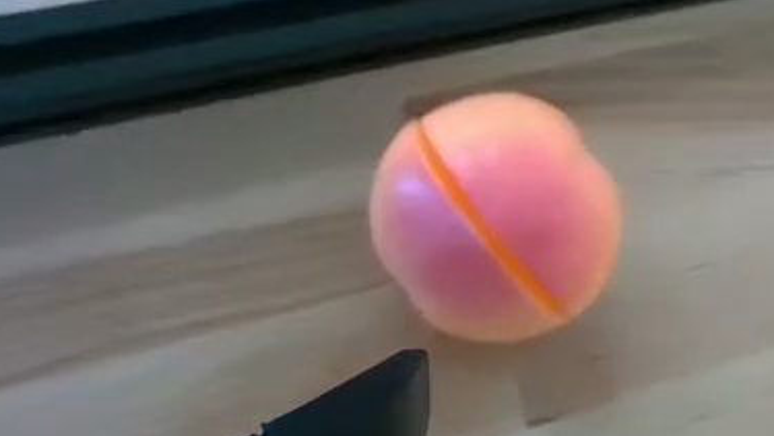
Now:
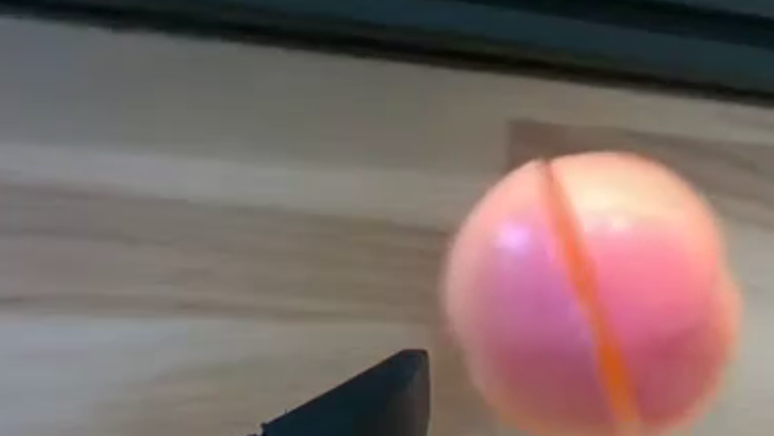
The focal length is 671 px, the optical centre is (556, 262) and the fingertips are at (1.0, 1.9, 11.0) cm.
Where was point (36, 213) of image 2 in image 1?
[61, 288]
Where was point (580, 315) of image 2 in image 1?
[473, 231]
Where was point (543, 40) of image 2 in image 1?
[399, 24]
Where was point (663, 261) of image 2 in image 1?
[525, 167]
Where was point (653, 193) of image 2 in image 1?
[502, 116]
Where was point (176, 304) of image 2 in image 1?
[188, 326]
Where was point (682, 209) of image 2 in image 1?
[532, 122]
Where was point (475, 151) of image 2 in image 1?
[378, 134]
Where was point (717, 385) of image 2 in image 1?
[605, 257]
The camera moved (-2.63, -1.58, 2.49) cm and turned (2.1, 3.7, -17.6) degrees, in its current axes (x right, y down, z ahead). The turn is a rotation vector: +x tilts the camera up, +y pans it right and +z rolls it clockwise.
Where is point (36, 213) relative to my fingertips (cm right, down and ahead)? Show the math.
Same point in image 1: (61, 288)
Lens distortion: small
Without the rotation = (61, 288) rotated by (-2.1, -3.7, 17.6) degrees = (5, 149)
Shift in y = 149 - 213 = -64 px
Pixels from centre = 149 - 262 = -113 px
Depth = (focal length · move down - pixels from centre · move ahead) / shift = (671 · (-1.58) - (-113) · 2.49) / (-64) = (-1060.18 - (-281.37)) / (-64) = -778.81 / (-64) = 12.2 cm
Right of the camera = (x - centre x) · depth / focal length = (36 - 556) · 12.2 / 671 = -9.5 cm
Down from the camera = (y - centre y) · depth / focal length = (213 - 262) · 12.2 / 671 = -0.9 cm
Offset = (right, down, depth) - fingertips = (-9.5, -0.9, 12.2) - (1.0, 1.9, 11.0) = (-10.5, -2.8, 1.2) cm
Between the fingers? no
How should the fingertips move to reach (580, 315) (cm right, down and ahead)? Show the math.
Same point in image 1: (473, 231)
Lens distortion: small
Without the rotation = (473, 231) rotated by (-2.1, -3.7, 17.6) degrees = (439, 225)
Shift in x = 439 - 580 = -141 px
Pixels from centre = 439 - 556 = -117 px
Depth = (focal length · move right - pixels from centre · move ahead) / shift = (671 · (-2.63) - (-117) · 2.49) / (-141) = (-1764.73 - (-291.33)) / (-141) = -1473.4 / (-141) = 10.4 cm
Right of the camera = (x - centre x) · depth / focal length = (580 - 556) · 10.4 / 671 = 0.4 cm
Down from the camera = (y - centre y) · depth / focal length = (315 - 262) · 10.4 / 671 = 0.8 cm
Offset = (right, down, depth) - fingertips = (0.4, 0.8, 10.4) - (1.0, 1.9, 11.0) = (-0.6, -1.1, -0.6) cm
Between the fingers? maybe
